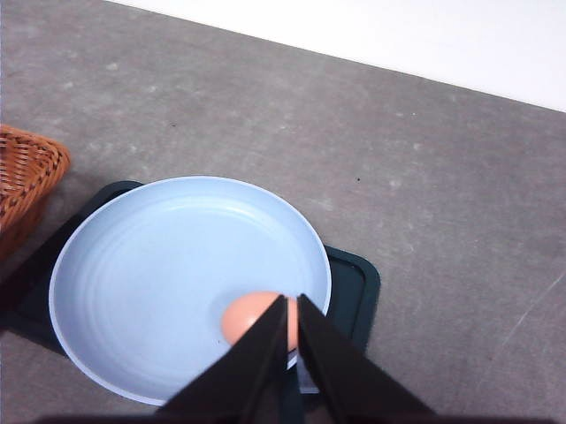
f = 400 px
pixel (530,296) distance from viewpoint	35.3 centimetres
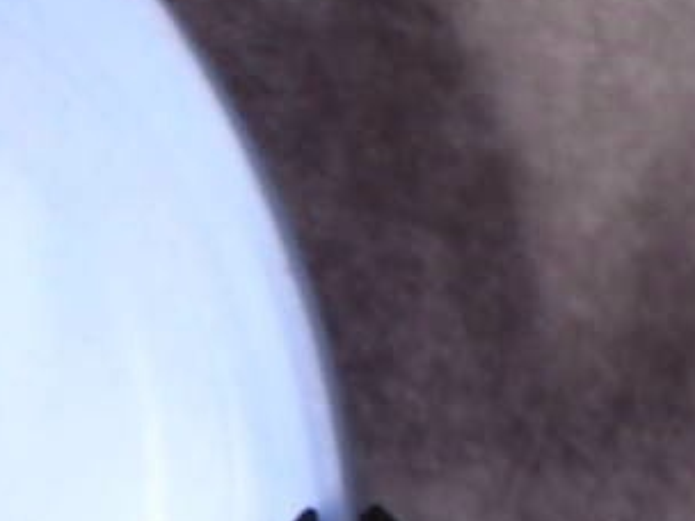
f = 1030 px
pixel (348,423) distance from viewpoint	13.8 centimetres
